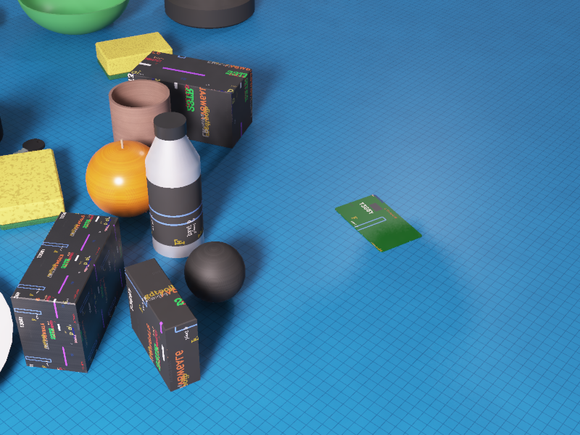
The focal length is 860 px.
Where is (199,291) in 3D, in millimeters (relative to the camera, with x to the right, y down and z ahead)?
(-82, 67, 773)

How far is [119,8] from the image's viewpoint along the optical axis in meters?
1.223

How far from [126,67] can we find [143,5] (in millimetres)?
238

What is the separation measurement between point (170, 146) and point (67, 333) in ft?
0.639

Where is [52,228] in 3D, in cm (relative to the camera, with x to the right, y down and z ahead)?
(-20.9, 0.9, 75.5)

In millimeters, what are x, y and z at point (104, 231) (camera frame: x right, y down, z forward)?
(-163, 12, 752)

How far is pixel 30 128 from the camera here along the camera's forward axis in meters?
1.039

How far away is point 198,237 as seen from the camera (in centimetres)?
85.0

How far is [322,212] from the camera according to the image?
0.917 meters

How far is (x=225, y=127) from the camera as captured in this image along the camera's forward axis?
3.276ft

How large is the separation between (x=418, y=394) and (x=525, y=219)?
28.6 cm

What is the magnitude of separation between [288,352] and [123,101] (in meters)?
0.367

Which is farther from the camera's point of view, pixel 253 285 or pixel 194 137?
pixel 194 137

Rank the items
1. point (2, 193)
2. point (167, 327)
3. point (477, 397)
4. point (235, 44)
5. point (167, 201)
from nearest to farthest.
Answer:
1. point (167, 327)
2. point (477, 397)
3. point (167, 201)
4. point (2, 193)
5. point (235, 44)

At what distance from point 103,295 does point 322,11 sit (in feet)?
2.411

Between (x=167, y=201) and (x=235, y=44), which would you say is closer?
(x=167, y=201)

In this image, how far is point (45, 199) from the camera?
0.879 meters

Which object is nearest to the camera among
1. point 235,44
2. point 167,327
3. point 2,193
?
point 167,327

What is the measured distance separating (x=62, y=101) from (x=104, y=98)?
5.3cm

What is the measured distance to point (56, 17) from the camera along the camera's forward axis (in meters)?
1.185

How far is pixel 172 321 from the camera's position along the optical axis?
0.676 m

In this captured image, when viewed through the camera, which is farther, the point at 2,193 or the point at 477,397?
the point at 2,193

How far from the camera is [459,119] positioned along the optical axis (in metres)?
1.079
